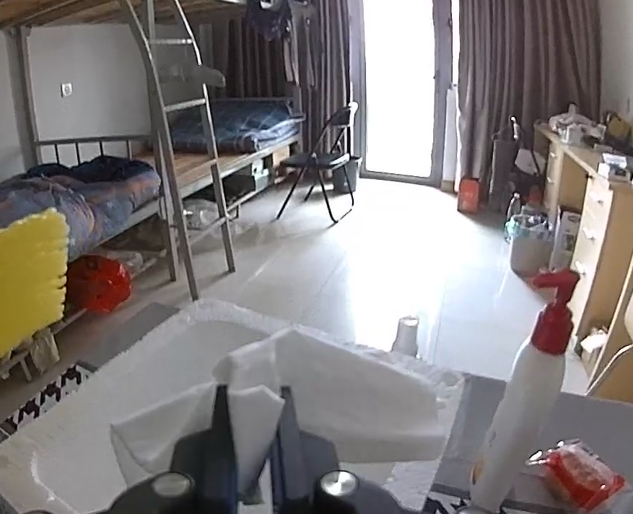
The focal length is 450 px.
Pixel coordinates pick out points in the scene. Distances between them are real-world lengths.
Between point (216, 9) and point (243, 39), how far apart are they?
3.683 feet

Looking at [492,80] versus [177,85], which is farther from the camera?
[492,80]

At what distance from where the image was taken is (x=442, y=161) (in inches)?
146.69

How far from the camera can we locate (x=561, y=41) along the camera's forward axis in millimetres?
2857

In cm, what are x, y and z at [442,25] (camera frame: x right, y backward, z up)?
(112.3, -328.1, 194.5)

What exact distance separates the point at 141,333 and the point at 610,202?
1.675m

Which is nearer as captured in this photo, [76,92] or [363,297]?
[363,297]

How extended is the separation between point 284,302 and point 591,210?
1488 mm

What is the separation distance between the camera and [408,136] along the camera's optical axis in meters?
3.765

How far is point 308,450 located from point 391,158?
13.008 ft

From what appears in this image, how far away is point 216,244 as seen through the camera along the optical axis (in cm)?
263.9

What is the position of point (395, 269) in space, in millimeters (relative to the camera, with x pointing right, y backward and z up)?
(434, -2418, -66)

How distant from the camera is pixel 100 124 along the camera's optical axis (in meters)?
2.736

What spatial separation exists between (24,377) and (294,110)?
294.1 centimetres

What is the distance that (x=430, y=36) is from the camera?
3353mm

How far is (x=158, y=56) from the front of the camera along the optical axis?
181.2 centimetres

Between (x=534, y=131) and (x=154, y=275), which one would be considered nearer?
(x=154, y=275)

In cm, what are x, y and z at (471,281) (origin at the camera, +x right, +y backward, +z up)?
(84.9, -231.1, -12.5)

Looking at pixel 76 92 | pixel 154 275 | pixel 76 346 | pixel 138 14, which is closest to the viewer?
pixel 76 346

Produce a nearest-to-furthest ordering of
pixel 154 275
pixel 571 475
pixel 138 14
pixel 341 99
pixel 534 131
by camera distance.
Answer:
pixel 571 475
pixel 138 14
pixel 154 275
pixel 534 131
pixel 341 99

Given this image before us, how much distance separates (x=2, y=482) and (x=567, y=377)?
188.8 centimetres

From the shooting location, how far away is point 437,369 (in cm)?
22.3

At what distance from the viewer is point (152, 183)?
1881 mm
